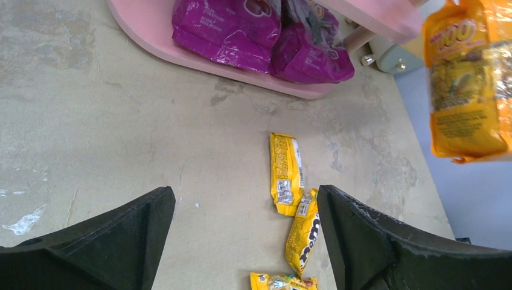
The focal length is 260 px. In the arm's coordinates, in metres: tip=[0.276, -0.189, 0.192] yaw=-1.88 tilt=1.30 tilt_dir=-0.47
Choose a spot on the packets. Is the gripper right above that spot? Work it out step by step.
Packets: at (286, 172)
Going straight down, the gripper lands at: (167, 226)
Offset right in the picture ≈ 0.151 m
Offset up in the picture ≈ 0.085 m
Picture right, in the arm's axes = (cos(yaw), sin(yaw)) = (cos(-1.88), sin(-1.88)) = (-0.304, -0.953)
Picture up, in the arm's axes = (-sin(yaw), cos(yaw)) = (0.953, -0.304)
Move = offset right × picture right + offset up × picture up = 0.151 × (-0.304, -0.953) + 0.085 × (0.953, -0.304) = (0.035, -0.170) m
New position = tip + move = (0.276, -0.189) + (0.035, -0.170) = (0.311, -0.359) m
Distance to move = √(0.035² + (-0.170)²) = 0.174 m
Lined up (within 0.02 m)? 0.174 ≥ 0.02, so no
